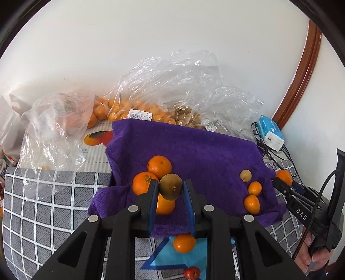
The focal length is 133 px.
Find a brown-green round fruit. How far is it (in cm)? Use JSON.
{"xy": [170, 187], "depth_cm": 11.1}
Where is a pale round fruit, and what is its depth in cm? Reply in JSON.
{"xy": [246, 175], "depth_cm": 24.9}
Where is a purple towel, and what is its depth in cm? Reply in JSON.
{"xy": [194, 148], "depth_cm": 29.4}
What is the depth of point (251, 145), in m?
0.31
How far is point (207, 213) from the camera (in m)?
0.07
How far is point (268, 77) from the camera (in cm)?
34.8
